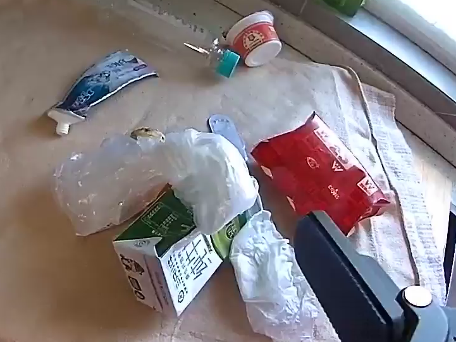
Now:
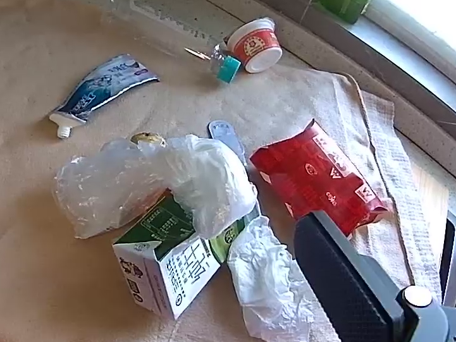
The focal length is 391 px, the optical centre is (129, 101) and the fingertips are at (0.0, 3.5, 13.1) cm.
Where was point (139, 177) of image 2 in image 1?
[138, 173]
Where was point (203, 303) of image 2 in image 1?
[205, 299]
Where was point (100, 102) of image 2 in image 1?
[98, 98]
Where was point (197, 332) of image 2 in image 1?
[199, 329]
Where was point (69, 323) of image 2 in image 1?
[71, 321]
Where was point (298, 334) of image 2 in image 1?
[302, 329]
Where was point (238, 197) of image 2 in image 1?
[239, 191]
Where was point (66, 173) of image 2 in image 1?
[65, 170]
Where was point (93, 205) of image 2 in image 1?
[93, 201]
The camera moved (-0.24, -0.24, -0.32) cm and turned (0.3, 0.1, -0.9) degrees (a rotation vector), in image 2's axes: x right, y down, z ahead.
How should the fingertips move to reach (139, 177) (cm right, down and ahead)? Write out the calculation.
Match in image 1: (138, 173)
Lens distortion: small
Corrected for the turn = (138, 173) rotated by (-0.3, -0.1, 0.9) degrees = (136, 175)
Shift in x = 136 - 139 = -3 px, too small to triangulate
Depth ≈ 29.2 cm
Right of the camera = (x - centre x) · depth / focal length = (139 - 129) · 29.2 / 391 = 0.7 cm
Down from the camera = (y - centre y) · depth / focal length = (177 - 101) · 29.2 / 391 = 5.7 cm
Offset = (right, down, depth) - fingertips = (0.7, 5.7, 29.2) - (0.0, 3.5, 13.1) = (0.7, 2.2, 16.1) cm
If I closed now, would that point be between the fingertips? no
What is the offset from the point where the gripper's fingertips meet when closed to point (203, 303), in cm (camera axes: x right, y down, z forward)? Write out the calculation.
Match in image 1: (205, 299)
Lens distortion: too large to triangulate
Depth ≈ 27.6 cm
Right of the camera ≈ 5.9 cm
Down from the camera ≈ 16.0 cm
Offset = (right, down, depth) - fingertips = (5.9, 16.0, 27.6) - (0.0, 3.5, 13.1) = (5.9, 12.5, 14.5) cm
If I closed now, would that point be between the fingertips? no
